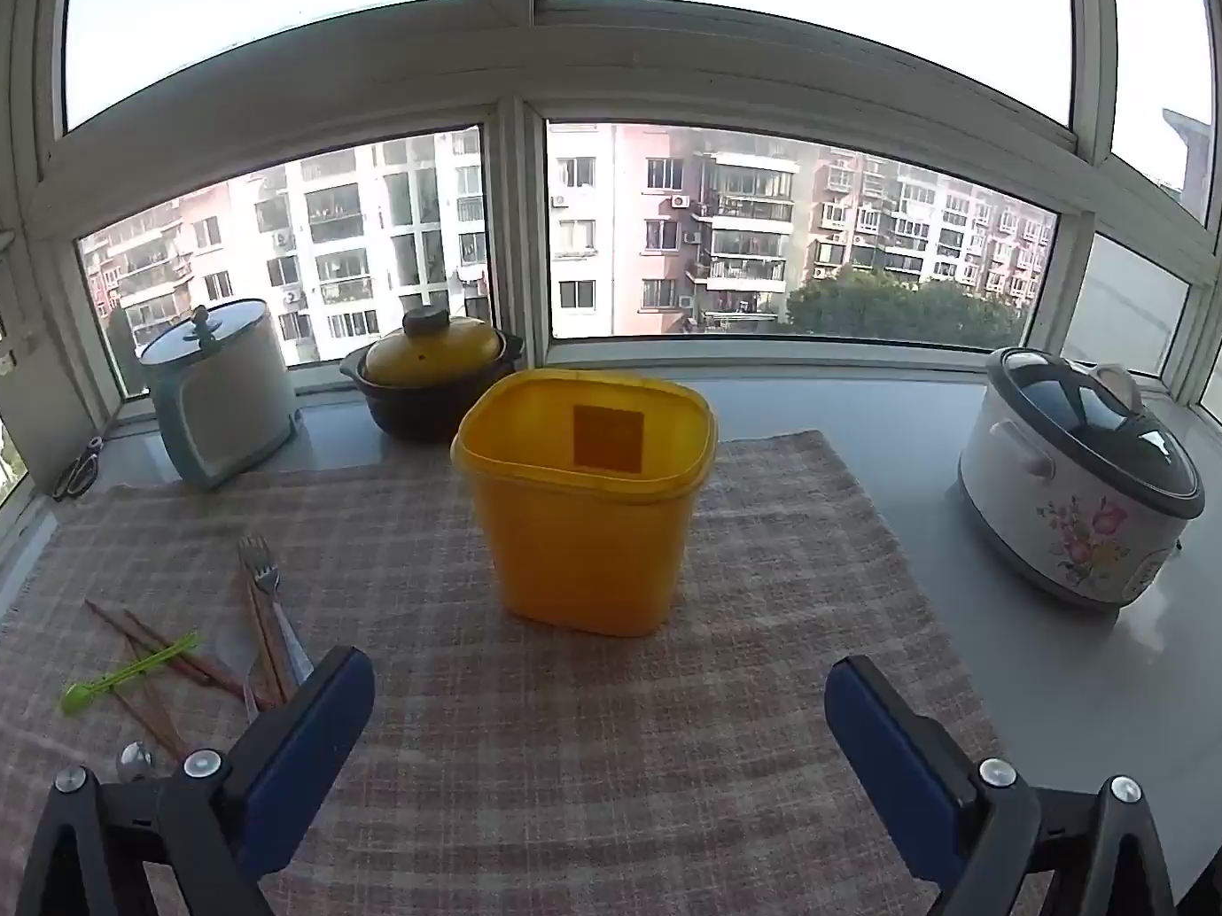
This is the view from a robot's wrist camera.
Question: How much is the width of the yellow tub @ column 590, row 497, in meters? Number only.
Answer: 0.126

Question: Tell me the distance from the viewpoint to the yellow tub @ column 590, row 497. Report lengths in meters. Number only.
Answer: 0.273

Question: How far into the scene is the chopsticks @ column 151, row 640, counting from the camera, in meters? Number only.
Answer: 0.332

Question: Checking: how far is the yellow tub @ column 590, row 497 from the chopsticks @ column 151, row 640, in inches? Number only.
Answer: 15.5

